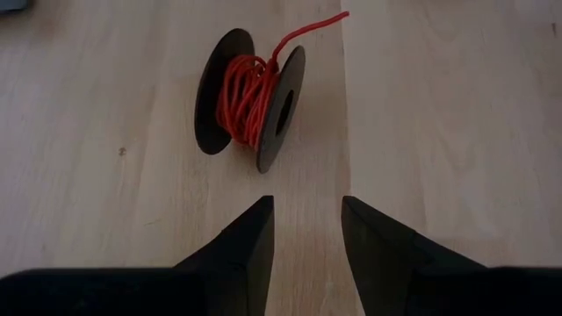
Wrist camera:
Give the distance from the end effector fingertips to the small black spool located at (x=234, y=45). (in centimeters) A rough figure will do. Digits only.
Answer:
9
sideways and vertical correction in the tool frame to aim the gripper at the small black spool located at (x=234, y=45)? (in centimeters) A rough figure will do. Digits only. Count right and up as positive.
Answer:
(-3, 6)
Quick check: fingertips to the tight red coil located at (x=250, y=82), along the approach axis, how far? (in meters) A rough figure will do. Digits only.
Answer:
0.04
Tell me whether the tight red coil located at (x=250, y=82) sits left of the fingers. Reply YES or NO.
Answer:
YES.
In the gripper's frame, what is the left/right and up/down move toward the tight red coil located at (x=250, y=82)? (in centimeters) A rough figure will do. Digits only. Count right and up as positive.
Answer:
(-3, 4)
